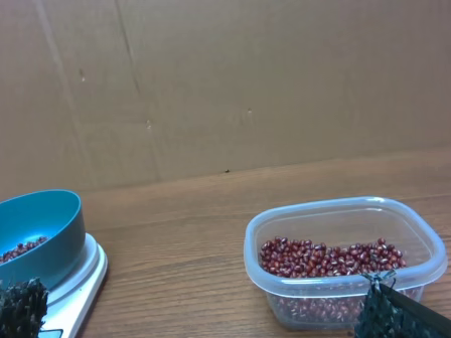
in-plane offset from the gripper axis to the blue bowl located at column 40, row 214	22.6 cm to the left; 15.4 cm down
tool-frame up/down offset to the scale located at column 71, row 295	19.4 cm down
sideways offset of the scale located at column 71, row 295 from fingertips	15.0 cm to the left
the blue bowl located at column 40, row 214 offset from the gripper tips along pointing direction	30.6 cm
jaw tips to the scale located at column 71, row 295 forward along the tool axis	20.0 cm
